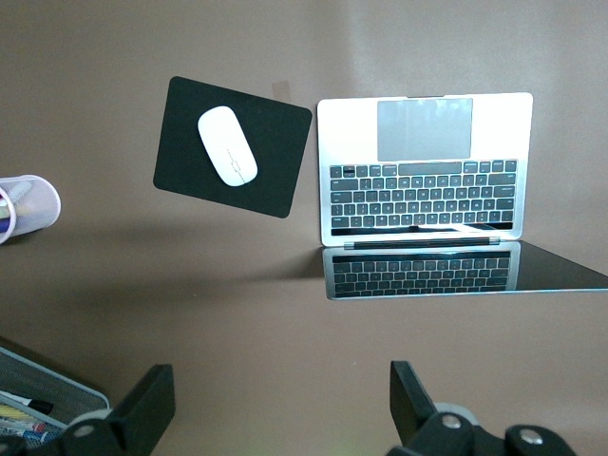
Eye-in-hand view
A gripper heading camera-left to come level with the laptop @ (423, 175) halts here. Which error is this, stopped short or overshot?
overshot
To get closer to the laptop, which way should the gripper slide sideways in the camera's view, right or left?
right
